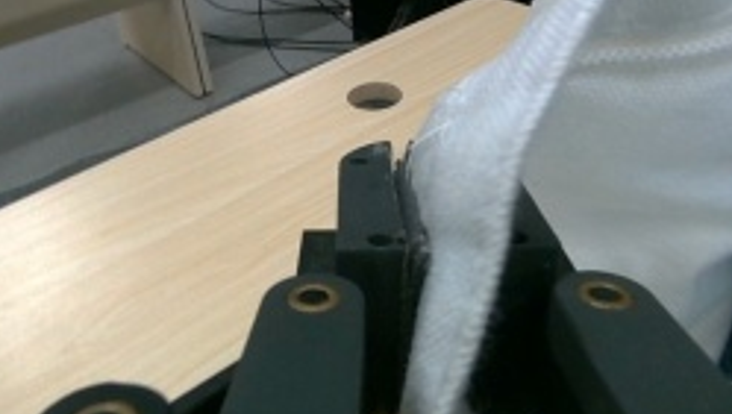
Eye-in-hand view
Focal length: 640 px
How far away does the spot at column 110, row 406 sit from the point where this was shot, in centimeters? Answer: Estimated at 6.2 cm.
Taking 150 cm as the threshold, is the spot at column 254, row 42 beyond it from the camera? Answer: Yes
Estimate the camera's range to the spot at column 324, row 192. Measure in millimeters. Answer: It's 476 mm away.
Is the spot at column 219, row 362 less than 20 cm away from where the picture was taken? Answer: No
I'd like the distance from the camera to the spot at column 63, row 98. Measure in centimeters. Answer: Approximately 212.2 cm.
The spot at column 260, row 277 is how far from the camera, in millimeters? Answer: Estimated at 413 mm.
